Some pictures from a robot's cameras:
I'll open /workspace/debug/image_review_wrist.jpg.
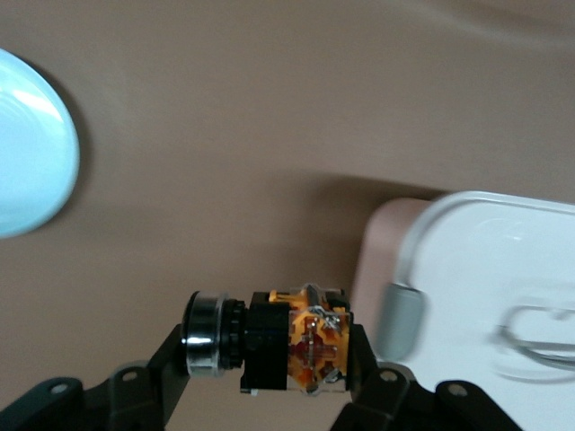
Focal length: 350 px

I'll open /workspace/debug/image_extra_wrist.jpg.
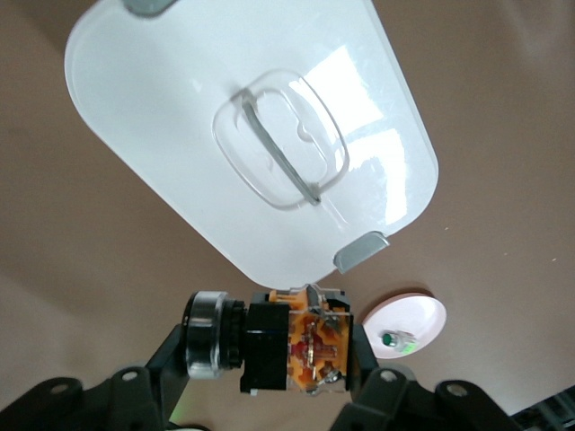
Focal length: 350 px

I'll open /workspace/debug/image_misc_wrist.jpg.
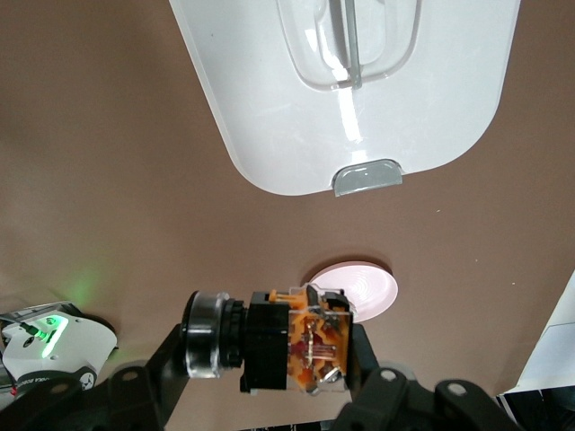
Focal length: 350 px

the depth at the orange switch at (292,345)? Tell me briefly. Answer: It's about 13.5 cm away.
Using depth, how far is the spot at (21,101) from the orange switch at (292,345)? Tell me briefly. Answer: Just about 47.2 cm.
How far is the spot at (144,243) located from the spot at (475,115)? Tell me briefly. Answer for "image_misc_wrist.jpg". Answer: Around 51.2 cm, point to point.
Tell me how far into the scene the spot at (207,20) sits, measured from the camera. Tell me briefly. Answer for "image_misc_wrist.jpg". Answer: It's roughly 23.9 cm from the lens.
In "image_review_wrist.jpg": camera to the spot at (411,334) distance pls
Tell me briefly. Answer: The spot at (411,334) sits about 28.8 cm away.
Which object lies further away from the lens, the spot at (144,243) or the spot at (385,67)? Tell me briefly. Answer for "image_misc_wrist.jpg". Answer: The spot at (144,243) is further away.
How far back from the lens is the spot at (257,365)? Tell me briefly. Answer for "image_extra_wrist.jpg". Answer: 13.3 cm or so.
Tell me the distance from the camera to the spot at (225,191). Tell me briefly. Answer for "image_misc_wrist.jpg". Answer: Its depth is about 52.1 cm.
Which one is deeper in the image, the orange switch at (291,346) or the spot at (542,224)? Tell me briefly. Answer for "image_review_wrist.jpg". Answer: That would be the spot at (542,224).
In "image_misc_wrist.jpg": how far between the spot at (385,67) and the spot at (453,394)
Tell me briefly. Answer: Approximately 23.8 cm.
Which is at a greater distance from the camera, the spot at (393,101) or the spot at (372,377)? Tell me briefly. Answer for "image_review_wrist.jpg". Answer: The spot at (393,101) is the farther one.
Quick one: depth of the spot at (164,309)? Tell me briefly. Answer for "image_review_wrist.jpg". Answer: Somewhere near 41.1 cm.
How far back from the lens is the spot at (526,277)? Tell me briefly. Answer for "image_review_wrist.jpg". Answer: Estimated at 30.0 cm.
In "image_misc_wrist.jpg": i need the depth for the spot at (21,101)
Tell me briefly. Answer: The depth is 41.7 cm.
